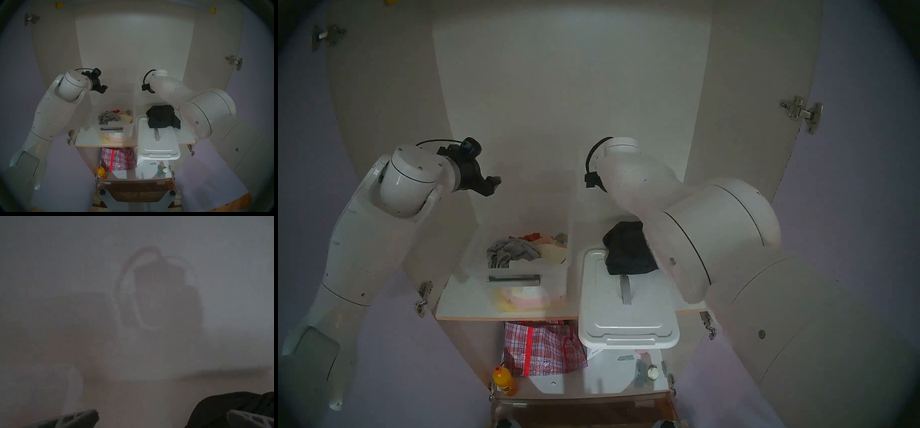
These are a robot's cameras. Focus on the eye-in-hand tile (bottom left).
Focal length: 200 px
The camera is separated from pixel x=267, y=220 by 261 millimetres.
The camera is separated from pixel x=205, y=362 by 460 millimetres.
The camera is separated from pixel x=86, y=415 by 94 millimetres.
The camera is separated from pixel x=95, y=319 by 412 millimetres.
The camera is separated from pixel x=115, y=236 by 310 millimetres.
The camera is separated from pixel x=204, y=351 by 437 millimetres.
